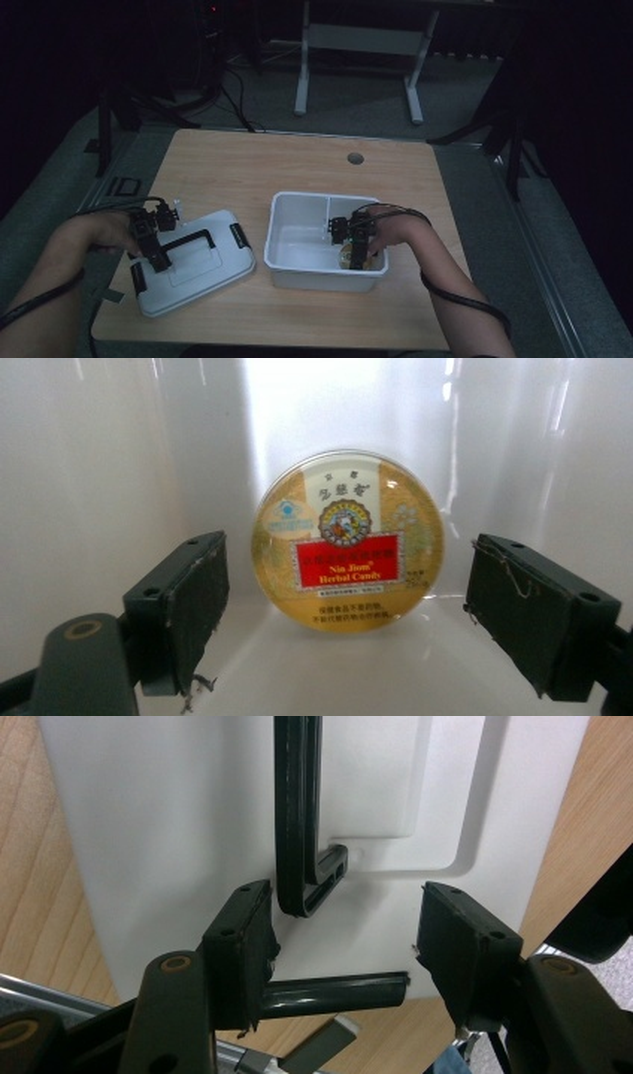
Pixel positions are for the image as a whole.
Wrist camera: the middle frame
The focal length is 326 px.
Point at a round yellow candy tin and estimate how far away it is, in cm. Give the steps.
Pixel: (346, 540)
Opposite edges: (253, 541), (442, 541)
Span in pixels = 442 - 253 = 189 px
Physical span ≈ 6.9 cm
Distance from the camera = focal length * physical span / span in pixels = 326 * 6.9 / 189 = 11.9 cm
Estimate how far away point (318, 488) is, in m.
0.111
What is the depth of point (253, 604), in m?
0.159
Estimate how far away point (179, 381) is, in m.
0.122
